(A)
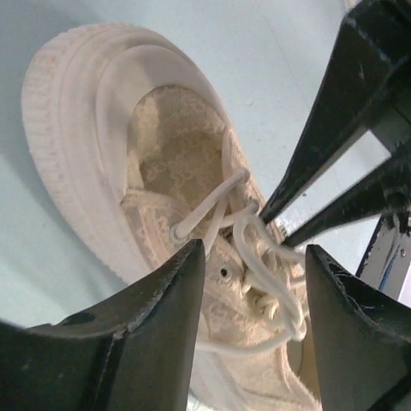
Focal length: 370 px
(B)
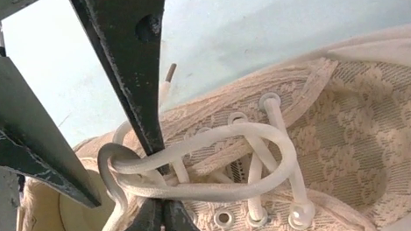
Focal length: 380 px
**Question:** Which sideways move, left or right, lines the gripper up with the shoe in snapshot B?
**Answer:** Right.

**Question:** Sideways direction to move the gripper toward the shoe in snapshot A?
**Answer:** Left.

